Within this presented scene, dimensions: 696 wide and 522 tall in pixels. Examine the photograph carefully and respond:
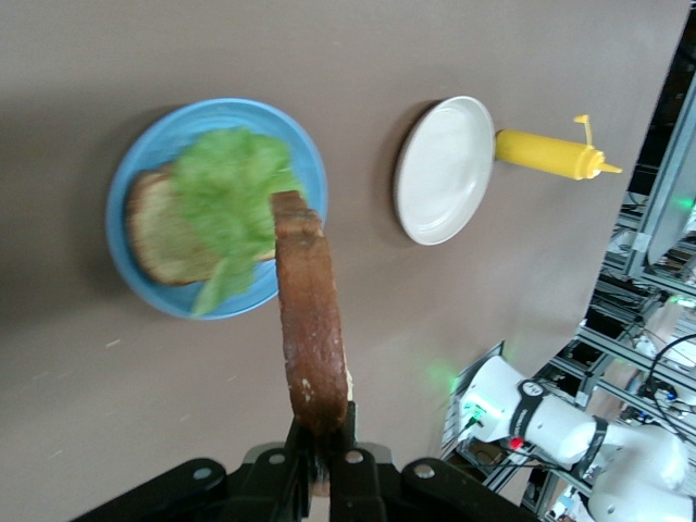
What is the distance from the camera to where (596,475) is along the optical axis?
2.808 feet

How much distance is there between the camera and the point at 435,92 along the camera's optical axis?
1.733ft

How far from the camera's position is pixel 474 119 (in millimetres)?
573

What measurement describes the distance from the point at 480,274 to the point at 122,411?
0.62 meters

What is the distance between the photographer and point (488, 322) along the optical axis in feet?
3.00

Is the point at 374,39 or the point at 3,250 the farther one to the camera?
the point at 374,39

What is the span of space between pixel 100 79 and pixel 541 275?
98.8cm

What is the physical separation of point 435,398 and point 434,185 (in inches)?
19.11

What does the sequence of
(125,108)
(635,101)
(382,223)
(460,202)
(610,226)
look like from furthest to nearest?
(610,226), (635,101), (460,202), (382,223), (125,108)

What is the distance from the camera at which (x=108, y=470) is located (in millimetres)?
412

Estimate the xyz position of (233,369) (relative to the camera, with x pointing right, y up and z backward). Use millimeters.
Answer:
(-133, -117, -474)

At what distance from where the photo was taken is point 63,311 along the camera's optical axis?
333 millimetres

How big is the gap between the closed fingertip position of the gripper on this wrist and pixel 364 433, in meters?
0.61

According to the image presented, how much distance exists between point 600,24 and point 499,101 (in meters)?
0.32

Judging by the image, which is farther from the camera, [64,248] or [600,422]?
[600,422]

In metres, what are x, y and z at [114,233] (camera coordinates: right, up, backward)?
(-0.181, 0.025, -0.320)

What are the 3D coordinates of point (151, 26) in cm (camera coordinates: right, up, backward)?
(-14.5, 17.3, -30.3)

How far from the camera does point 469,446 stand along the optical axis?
1.12 m

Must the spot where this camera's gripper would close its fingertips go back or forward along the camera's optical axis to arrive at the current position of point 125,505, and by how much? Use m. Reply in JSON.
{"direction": "back", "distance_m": 0.068}

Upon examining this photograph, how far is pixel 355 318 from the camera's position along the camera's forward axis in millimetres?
589

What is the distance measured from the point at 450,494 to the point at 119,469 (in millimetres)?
438

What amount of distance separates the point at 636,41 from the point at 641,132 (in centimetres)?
33.8

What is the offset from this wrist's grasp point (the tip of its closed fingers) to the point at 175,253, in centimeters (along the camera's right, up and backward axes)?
(-13.8, 7.2, -19.0)

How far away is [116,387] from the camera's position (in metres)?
0.39

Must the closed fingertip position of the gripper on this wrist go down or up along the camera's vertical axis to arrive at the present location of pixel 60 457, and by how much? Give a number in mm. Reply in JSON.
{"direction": "down", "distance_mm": 110}

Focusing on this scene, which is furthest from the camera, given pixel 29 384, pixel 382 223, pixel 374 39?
pixel 382 223

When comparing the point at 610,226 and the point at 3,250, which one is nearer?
the point at 3,250
